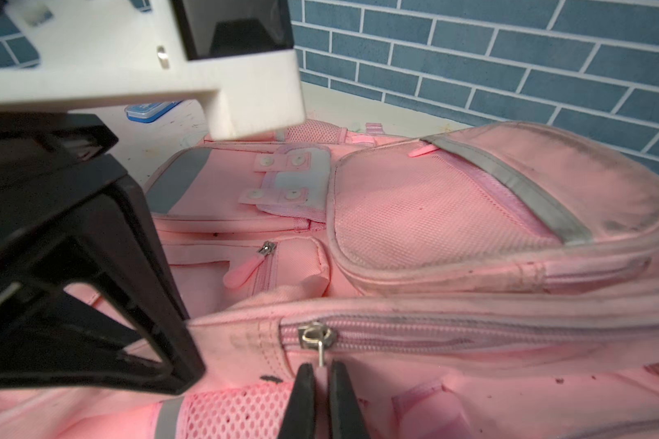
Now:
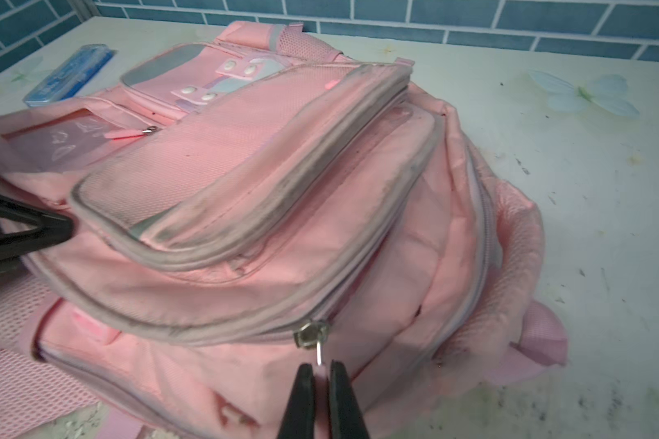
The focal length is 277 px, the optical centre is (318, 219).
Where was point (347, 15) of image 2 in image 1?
[411, 93]
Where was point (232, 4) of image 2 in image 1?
[310, 66]
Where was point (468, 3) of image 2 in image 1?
[526, 104]
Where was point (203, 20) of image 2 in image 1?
hidden
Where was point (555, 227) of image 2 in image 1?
hidden
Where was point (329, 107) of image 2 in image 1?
[432, 177]
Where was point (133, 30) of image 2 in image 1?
hidden
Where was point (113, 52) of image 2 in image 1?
hidden
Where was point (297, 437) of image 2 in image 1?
on the gripper
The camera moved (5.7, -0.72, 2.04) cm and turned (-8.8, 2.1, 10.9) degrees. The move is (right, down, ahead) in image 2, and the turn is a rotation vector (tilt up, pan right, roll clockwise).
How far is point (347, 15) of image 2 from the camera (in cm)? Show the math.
Same point in image 1: (411, 93)
Lens distortion: small, but non-square pixels can throw off triangulation
Estimated depth ≈ 46.8 cm
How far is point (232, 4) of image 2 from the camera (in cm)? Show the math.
Same point in image 1: (310, 66)
Lens distortion: small, but non-square pixels can throw off triangulation
Estimated depth ≈ 52.3 cm
